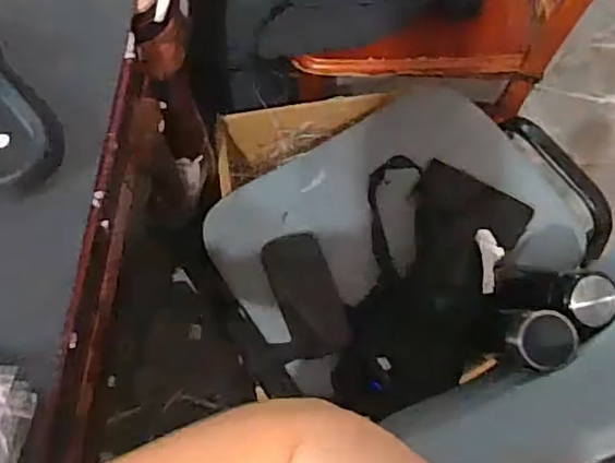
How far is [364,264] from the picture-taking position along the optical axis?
0.834 metres

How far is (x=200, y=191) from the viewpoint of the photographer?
952mm

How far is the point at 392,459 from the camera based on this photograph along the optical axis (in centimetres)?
36.2

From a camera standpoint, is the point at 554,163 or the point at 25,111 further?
the point at 554,163

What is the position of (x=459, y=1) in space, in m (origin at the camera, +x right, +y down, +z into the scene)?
(0.238, -0.360, 0.981)

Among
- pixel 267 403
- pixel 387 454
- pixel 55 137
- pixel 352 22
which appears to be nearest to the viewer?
pixel 387 454

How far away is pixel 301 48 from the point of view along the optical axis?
103.6 cm

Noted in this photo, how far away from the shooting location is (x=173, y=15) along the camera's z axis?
0.712 metres

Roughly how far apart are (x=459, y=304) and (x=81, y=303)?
46.7 cm

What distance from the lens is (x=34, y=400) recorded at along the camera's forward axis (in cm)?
48.4

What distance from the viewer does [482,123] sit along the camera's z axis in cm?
91.9

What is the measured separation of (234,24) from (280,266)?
42.9cm

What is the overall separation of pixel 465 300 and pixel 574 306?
0.542ft

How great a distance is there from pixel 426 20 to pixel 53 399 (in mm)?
804

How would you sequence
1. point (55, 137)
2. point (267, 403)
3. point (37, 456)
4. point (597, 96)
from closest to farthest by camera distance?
point (267, 403), point (37, 456), point (55, 137), point (597, 96)

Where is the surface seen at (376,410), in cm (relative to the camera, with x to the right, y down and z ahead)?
(8.3, 21.3, 74.7)

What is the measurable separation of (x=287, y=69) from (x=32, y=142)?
0.603 metres

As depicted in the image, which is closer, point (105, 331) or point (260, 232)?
point (105, 331)

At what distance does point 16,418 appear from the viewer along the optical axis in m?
0.471

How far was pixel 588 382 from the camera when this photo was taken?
56.1cm

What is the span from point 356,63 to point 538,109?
644mm

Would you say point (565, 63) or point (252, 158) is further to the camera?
point (565, 63)

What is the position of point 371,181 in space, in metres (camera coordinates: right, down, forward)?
(0.091, -0.070, 0.889)
